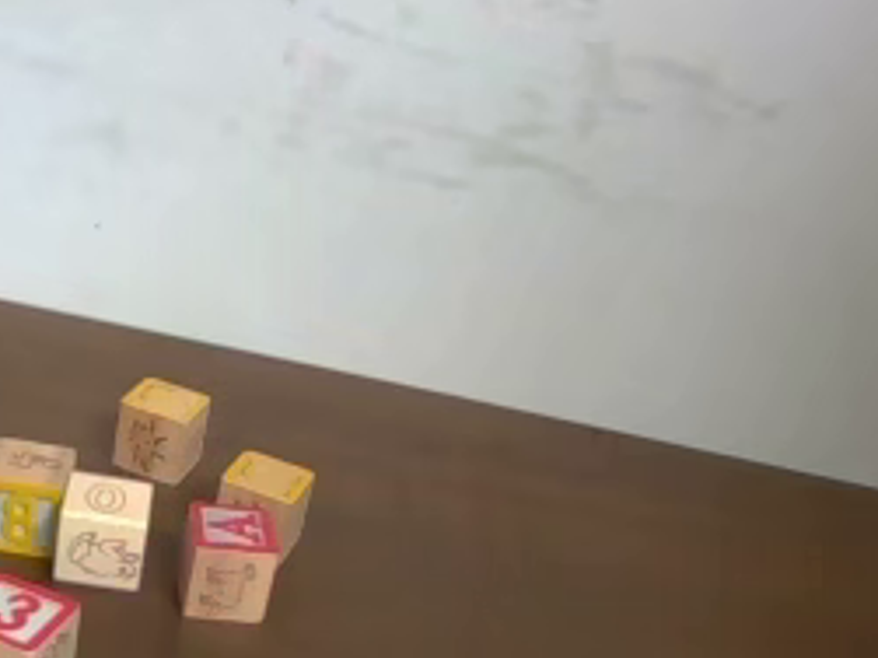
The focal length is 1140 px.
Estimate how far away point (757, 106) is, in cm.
55.3
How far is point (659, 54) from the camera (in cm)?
54.3
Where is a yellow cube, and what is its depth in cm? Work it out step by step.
Location: (26, 470)
Endpoints: (8, 550), (34, 444)
Apparent size = sqrt((34 - 8)^2 + (550 - 444)^2) = 109 px
Actual size: about 4.0 cm
Depth = focal length * actual size / apparent size = 1140 * 4.0 / 109 = 41.8 cm
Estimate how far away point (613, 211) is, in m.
0.581
